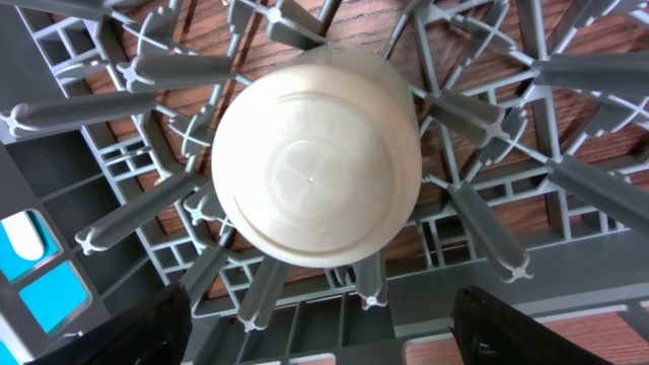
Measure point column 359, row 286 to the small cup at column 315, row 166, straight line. 6.5 cm.
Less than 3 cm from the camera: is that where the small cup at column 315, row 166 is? No.
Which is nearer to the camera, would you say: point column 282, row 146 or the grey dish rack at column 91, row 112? Point column 282, row 146.
